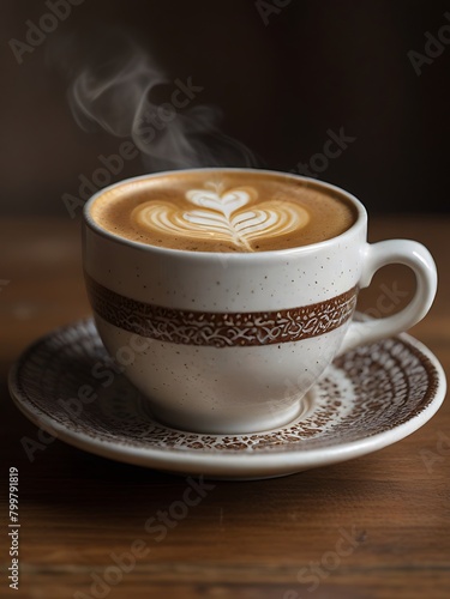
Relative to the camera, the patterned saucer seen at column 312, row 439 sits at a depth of 50.6 centimetres.
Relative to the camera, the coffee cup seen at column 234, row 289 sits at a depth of 48.1 centimetres.
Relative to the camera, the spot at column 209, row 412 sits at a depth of 50.9 centimetres.
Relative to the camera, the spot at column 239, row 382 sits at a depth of 49.7 centimetres.
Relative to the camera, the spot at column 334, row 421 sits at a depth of 52.4 centimetres.
